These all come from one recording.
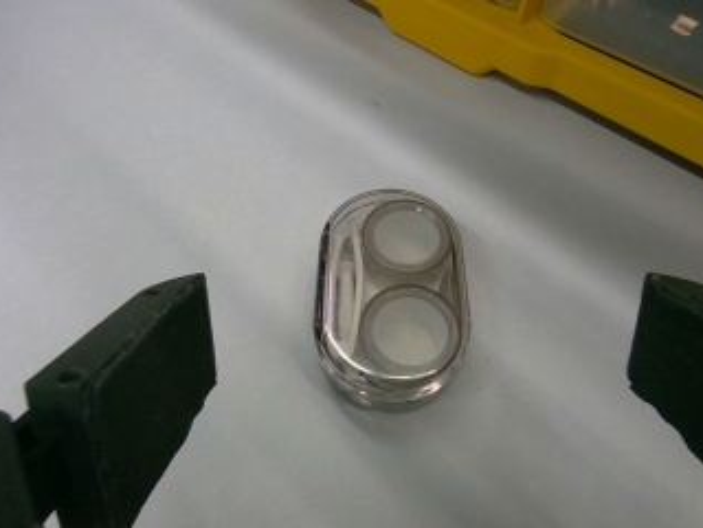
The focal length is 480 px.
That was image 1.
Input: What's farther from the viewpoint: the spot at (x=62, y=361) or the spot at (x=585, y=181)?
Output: the spot at (x=585, y=181)
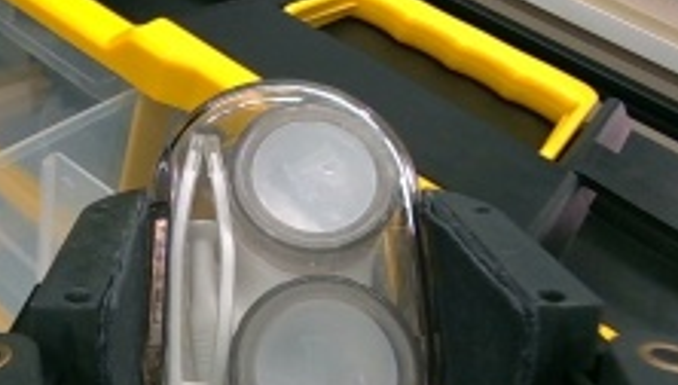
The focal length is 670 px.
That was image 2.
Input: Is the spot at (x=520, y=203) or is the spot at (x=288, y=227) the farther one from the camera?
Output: the spot at (x=520, y=203)
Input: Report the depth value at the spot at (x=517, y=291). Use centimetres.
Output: about 7.5 cm
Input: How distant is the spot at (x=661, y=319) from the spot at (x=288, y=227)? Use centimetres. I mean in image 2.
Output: about 13.7 cm
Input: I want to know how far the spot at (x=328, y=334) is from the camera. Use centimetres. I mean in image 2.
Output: about 7.9 cm
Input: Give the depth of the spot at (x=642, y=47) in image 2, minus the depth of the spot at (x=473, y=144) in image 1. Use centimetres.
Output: 103.3 cm
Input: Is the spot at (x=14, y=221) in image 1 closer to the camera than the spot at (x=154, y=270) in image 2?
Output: nope
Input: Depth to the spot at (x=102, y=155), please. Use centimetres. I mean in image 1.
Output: about 18.5 cm
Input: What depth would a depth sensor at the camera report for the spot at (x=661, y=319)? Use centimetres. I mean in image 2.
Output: about 18.4 cm
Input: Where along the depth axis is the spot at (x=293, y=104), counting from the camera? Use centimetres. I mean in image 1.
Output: about 19.6 cm
